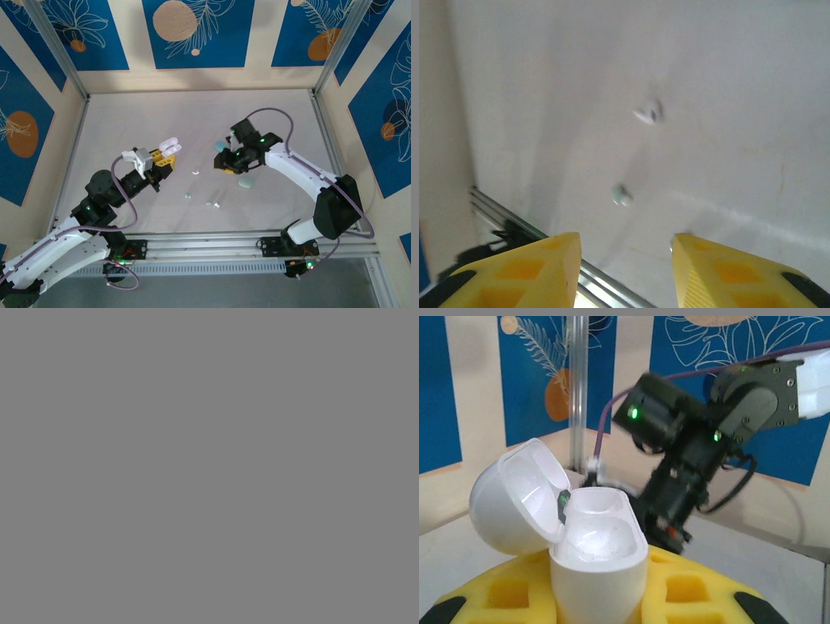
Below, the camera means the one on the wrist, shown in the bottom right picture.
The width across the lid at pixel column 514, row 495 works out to 22 millimeters.
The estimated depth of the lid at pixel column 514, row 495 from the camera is 62 millimeters.
